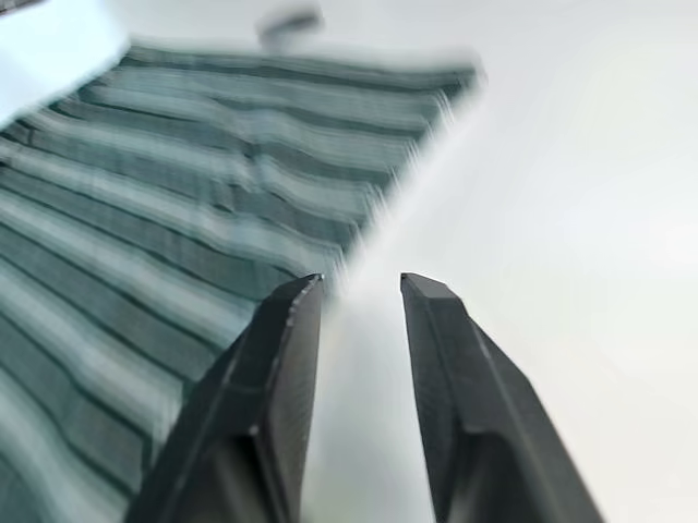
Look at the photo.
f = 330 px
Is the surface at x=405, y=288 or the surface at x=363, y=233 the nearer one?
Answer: The surface at x=405, y=288
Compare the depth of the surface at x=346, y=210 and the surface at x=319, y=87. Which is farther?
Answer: The surface at x=319, y=87
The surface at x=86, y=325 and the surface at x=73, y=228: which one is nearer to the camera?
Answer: The surface at x=86, y=325
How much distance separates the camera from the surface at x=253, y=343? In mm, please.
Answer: 63 mm
